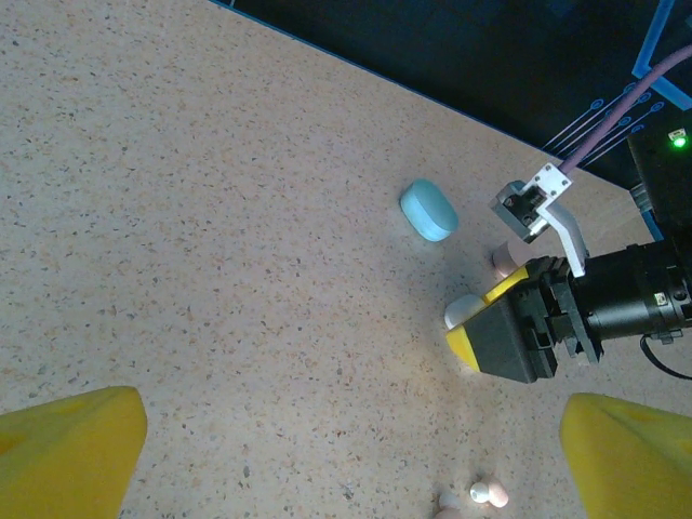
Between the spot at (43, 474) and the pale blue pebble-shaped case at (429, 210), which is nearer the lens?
spot at (43, 474)
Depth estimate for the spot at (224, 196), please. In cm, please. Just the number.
30
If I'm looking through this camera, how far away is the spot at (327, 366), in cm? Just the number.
28
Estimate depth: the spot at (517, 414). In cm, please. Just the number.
35
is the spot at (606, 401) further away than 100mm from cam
no
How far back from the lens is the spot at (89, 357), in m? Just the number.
0.21
